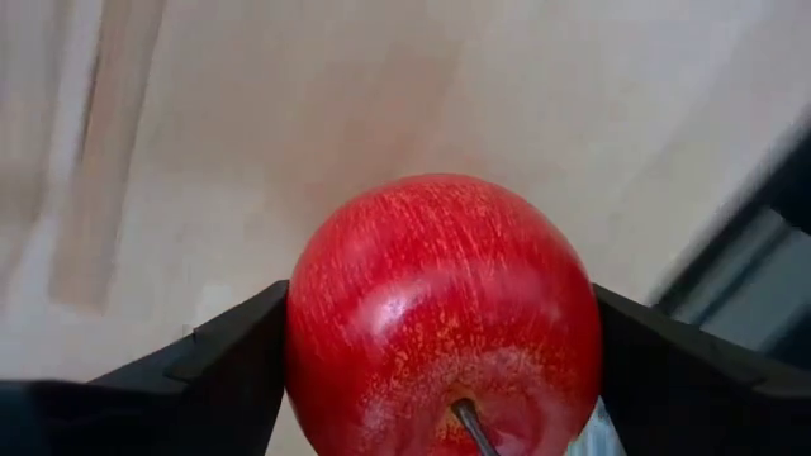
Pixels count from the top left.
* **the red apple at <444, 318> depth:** 0.076 meters
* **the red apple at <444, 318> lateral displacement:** 0.003 meters left
